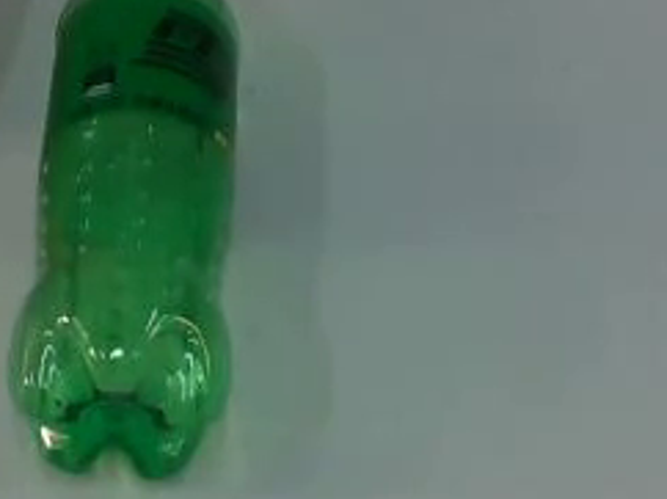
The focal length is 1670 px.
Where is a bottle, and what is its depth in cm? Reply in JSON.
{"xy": [122, 337], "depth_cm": 45.4}
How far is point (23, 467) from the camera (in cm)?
49.1
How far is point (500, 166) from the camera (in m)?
0.561
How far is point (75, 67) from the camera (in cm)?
52.2
